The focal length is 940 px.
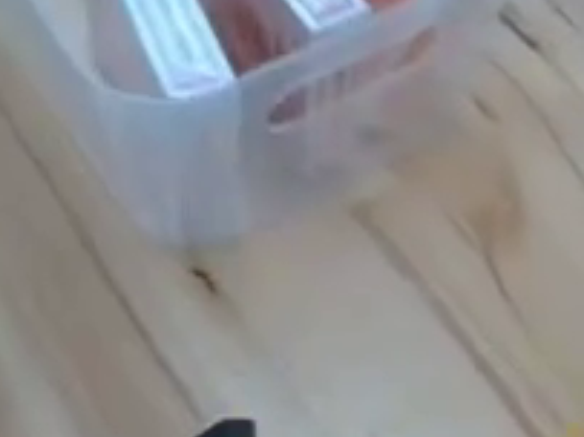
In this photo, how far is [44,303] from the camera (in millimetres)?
288

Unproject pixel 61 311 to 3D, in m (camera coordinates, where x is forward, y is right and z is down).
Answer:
(0.286, -0.070, 0.029)

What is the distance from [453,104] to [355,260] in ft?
0.207

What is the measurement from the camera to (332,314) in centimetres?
28.9

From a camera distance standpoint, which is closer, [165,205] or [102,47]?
[165,205]

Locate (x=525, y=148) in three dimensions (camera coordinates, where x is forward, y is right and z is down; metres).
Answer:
(0.328, 0.082, -0.024)

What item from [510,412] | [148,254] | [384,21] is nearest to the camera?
[384,21]

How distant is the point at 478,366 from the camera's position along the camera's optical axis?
28.0 centimetres

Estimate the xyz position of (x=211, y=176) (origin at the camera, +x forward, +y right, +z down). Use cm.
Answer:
(26.1, -2.2, -1.1)

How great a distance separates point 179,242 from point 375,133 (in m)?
0.070

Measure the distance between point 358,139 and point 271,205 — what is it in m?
0.034

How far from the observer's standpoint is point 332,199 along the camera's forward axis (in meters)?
0.312

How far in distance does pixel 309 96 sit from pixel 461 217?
82 mm

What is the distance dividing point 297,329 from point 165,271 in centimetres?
4.6

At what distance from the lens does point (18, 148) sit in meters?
0.320

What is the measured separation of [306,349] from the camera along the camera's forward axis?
0.281 m

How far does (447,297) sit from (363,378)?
0.129 ft

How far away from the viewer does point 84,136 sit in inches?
12.77

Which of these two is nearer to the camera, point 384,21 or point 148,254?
point 384,21

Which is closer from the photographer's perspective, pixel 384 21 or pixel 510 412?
pixel 384 21

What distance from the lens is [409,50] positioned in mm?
270

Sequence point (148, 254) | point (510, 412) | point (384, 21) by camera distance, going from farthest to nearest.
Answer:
1. point (148, 254)
2. point (510, 412)
3. point (384, 21)

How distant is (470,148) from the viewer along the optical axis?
0.327 m
